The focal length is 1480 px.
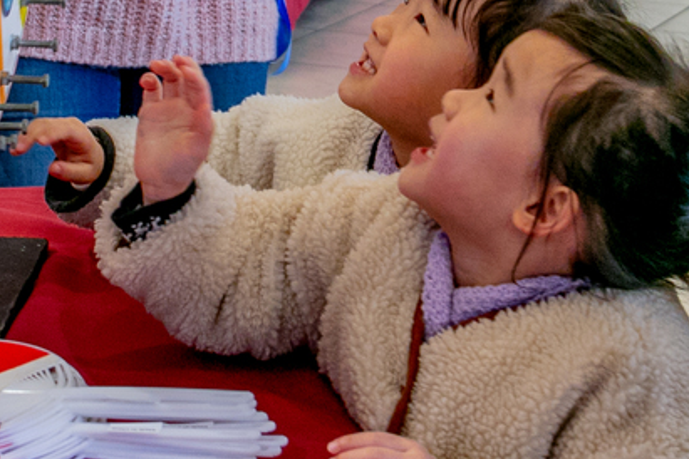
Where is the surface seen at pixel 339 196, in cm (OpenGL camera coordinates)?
(0, 3, -114)

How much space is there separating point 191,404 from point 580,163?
0.99 ft

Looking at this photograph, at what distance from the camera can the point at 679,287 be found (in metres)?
1.13

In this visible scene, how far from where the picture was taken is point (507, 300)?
1.03 metres

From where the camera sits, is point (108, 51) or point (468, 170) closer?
point (468, 170)

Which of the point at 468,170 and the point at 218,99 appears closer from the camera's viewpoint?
the point at 468,170

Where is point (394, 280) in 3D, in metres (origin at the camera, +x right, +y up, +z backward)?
(0.04, -0.04, -1.08)

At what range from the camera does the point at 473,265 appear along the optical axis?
107cm

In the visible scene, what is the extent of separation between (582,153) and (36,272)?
0.45m

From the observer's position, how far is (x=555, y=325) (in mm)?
1001

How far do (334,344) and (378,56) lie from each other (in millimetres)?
263

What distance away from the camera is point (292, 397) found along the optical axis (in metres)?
1.07

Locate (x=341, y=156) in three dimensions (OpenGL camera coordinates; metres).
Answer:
(0.00, 0.07, -1.33)

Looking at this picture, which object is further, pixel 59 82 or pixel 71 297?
pixel 59 82

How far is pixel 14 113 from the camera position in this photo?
1.08 m

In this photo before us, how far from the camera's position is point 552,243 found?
1.03 m

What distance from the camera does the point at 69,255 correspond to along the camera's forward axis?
1241 mm

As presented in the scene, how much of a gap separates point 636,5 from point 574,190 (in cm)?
44

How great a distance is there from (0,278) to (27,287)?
0.02 meters

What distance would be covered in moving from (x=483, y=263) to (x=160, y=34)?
0.55 metres

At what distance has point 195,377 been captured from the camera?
1.06 m
